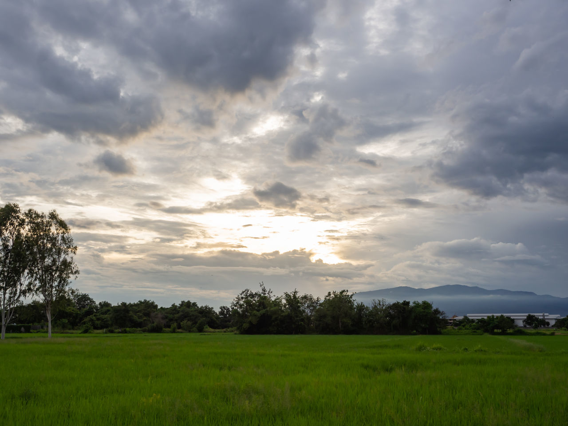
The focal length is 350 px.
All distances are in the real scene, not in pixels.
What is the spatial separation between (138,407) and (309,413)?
325 centimetres

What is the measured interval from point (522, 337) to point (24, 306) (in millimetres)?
83614

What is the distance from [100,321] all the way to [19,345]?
188 ft

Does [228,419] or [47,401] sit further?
[47,401]

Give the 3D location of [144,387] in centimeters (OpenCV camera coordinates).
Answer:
(-354, 443, 877)

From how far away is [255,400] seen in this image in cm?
689

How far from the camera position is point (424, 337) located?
2391 inches

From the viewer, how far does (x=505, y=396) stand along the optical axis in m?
7.89

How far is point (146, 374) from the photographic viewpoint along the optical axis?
11.1 metres

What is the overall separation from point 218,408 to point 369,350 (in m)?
18.7

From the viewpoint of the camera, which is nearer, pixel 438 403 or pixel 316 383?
pixel 438 403

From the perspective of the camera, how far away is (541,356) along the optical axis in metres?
20.1

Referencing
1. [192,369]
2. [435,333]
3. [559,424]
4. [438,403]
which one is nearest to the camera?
[559,424]

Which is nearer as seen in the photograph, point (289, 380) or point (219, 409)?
point (219, 409)

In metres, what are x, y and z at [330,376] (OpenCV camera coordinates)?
(1.45, 5.03, 10.67)

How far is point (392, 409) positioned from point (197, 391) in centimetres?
450

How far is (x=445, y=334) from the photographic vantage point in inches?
3034

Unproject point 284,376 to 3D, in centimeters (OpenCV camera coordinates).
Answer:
(2, 501, 1056)

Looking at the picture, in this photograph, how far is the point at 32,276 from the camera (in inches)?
1889

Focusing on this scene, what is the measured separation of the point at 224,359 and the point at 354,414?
10648 millimetres

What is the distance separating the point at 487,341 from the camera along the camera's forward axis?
4369cm

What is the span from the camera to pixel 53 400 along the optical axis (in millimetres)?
7441

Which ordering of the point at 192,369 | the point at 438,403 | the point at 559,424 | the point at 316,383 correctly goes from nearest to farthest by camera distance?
the point at 559,424, the point at 438,403, the point at 316,383, the point at 192,369
